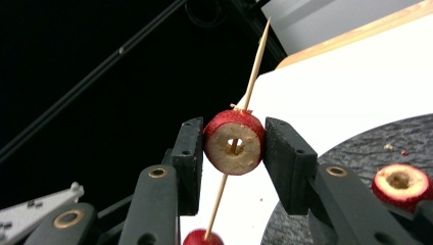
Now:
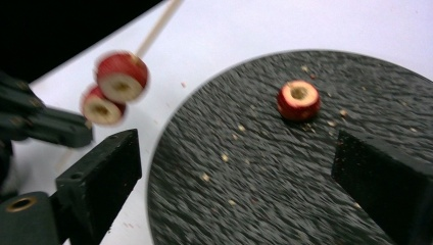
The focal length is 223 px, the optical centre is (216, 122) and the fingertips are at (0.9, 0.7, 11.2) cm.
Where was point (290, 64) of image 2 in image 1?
[367, 147]
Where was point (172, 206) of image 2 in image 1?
out of view
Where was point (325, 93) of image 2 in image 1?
[430, 167]
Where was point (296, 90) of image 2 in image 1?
[393, 177]
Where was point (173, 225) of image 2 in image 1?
out of view
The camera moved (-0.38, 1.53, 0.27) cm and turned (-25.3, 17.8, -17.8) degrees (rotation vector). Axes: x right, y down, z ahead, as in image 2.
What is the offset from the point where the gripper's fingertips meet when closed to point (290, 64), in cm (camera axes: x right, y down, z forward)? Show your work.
In image 1: (367, 147)
Lens distortion: small
Corrected for the turn = (367, 147) rotated by (25.3, -17.8, 17.8) degrees = (284, 81)
Disparity in y = 81 − 64 = 17 px
Pixels from centre = 81 − 122 = -41 px
Depth = (focal length × move down − pixels from centre × move ahead) ÷ disparity = (223 × 1.53 − (-41) × 0.27) ÷ 17 = (341.19 − (-11.07)) ÷ 17 = 352.26 ÷ 17 = 20.7 cm
Right of the camera = (x − centre x) × depth ÷ focal length = (290 − 216) × 20.7 ÷ 223 = 6.9 cm
Down from the camera = (y − centre y) × depth ÷ focal length = (64 − 122) × 20.7 ÷ 223 = -5.4 cm
From the fingertips = (right, down, depth) − fingertips = (6.9, -5.4, 20.7) − (0.9, 0.7, 11.2) = (6.0, -6.1, 9.5) cm
Would the fingertips close on that exact spot? no
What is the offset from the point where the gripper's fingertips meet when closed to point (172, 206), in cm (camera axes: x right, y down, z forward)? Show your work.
In image 1: out of view, so can't triangulate
Depth ≈ 15.2 cm
Right of the camera = (x − centre x) × depth ÷ focal length = (172 − 216) × 15.2 ÷ 223 = -3.0 cm
Down from the camera = (y − centre y) × depth ÷ focal length = (206 − 122) × 15.2 ÷ 223 = 5.7 cm
From the fingertips = (right, down, depth) − fingertips = (-3.0, 5.7, 15.2) − (0.9, 0.7, 11.2) = (-3.9, 5.0, 4.0) cm
Would the fingertips close on that exact spot? no
